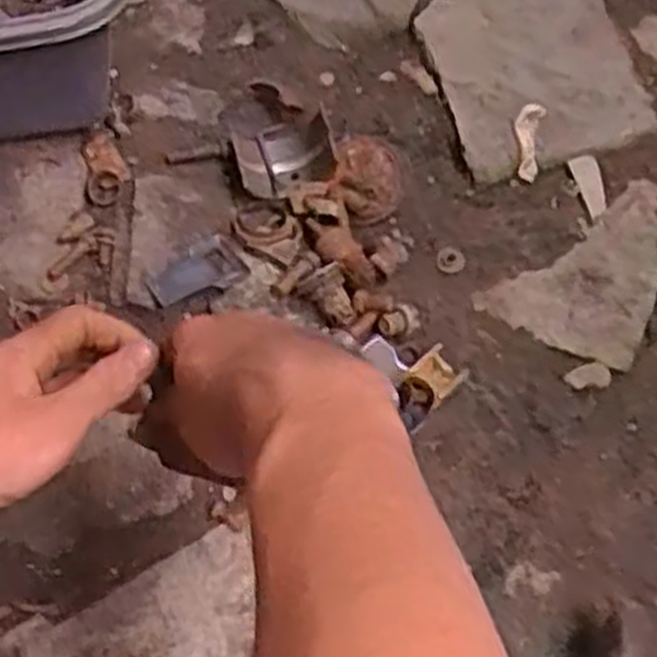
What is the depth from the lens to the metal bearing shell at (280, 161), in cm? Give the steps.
Opposite edges: (231, 153), (333, 153)
Actual size across the line of sight ≈ 7.0 cm
Size in pixels = 333 - 231 = 102 px
Focal length ≈ 970 px
Distance from the camera = focal length * actual size / size in pixels = 970 * 7.0 / 102 = 66.6 cm
